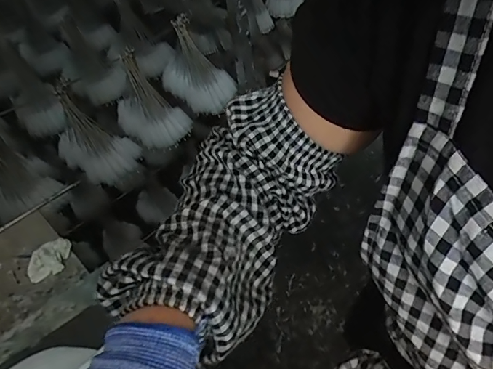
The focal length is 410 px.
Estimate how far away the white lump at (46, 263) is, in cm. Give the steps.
Edges: (26, 269), (71, 249)
Actual size: about 6.1 cm
Size in pixels = sqrt((71 - 26)^2 + (269 - 249)^2) = 49 px
Distance = focal length * actual size / size in pixels = 410 * 6.1 / 49 = 51.0 cm
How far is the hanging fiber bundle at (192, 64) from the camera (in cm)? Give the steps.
Edges: (171, 21), (229, 100)
Actual size: about 23.5 cm
Size in pixels = sqrt((229 - 171)^2 + (100 - 21)^2) = 98 px
Distance = focal length * actual size / size in pixels = 410 * 23.5 / 98 = 98.3 cm
